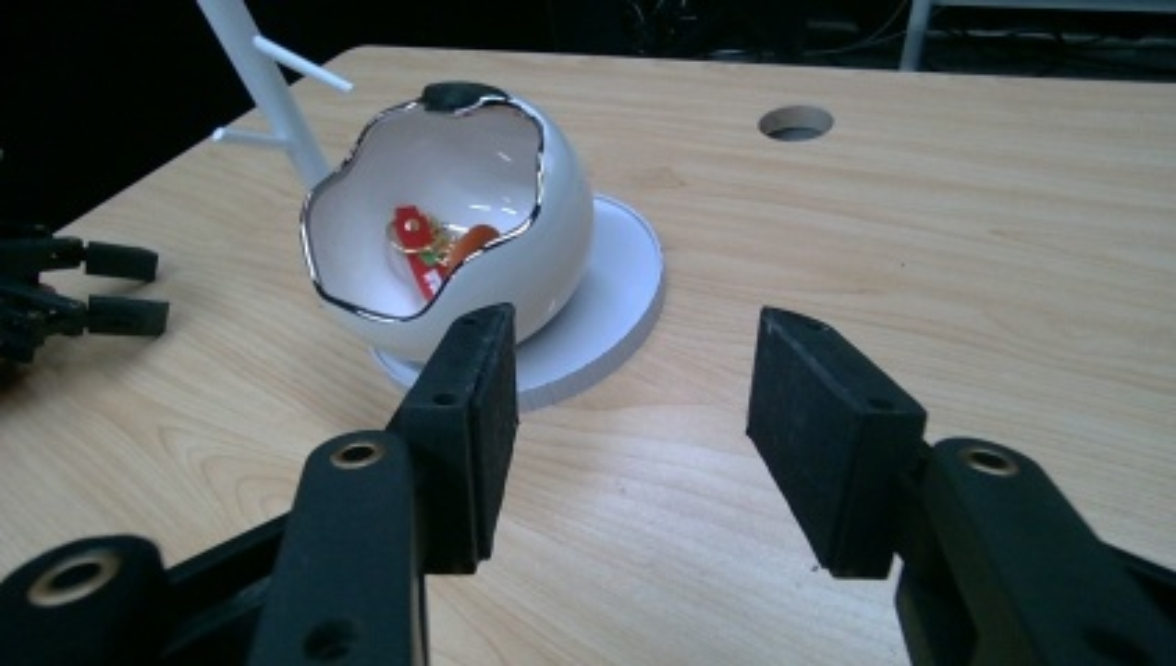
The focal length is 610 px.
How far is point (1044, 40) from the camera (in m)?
1.587
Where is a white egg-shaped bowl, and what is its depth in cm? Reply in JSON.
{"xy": [464, 154], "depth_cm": 31.6}
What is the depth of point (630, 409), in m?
0.277
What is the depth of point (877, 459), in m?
0.073
